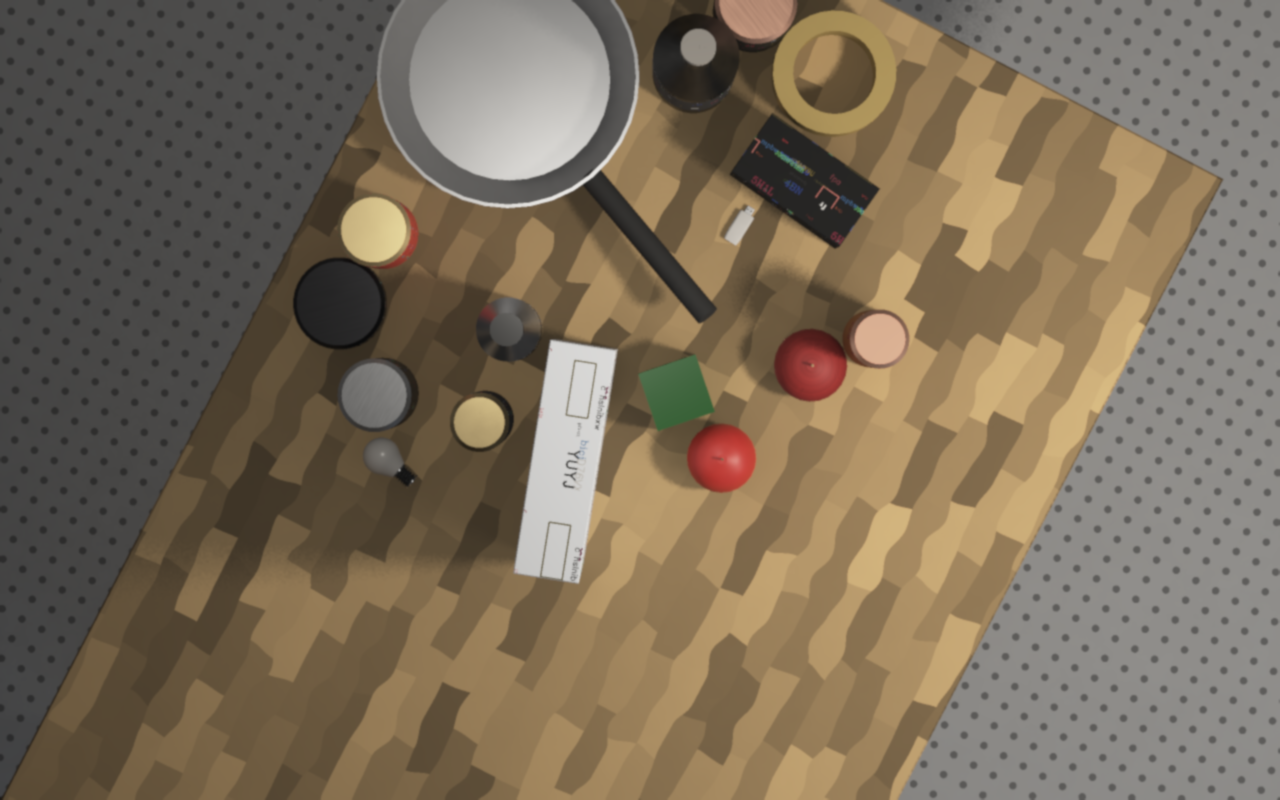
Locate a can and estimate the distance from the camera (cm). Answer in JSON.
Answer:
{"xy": [339, 303], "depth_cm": 335.2}

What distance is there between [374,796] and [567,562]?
1.395ft

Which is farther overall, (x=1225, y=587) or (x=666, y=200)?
(x=1225, y=587)

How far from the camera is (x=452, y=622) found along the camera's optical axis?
133.56 inches

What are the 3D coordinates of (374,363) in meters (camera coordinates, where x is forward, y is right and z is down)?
(3.266, -0.238, -0.033)

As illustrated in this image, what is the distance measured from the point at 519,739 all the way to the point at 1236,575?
1107mm

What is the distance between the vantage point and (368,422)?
10.719 ft

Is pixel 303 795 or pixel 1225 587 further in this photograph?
pixel 1225 587

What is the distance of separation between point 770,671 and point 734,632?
49 millimetres

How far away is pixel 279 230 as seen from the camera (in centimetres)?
415.2

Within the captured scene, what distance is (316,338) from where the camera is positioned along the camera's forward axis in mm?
3353

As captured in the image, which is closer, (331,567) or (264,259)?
(331,567)

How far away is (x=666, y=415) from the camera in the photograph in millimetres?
3334

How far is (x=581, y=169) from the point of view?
3356 millimetres

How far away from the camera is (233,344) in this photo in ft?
13.629

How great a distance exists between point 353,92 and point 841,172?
994 mm

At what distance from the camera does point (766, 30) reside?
3273mm

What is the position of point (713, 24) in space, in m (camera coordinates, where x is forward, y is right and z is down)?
(3.181, 0.064, -0.327)
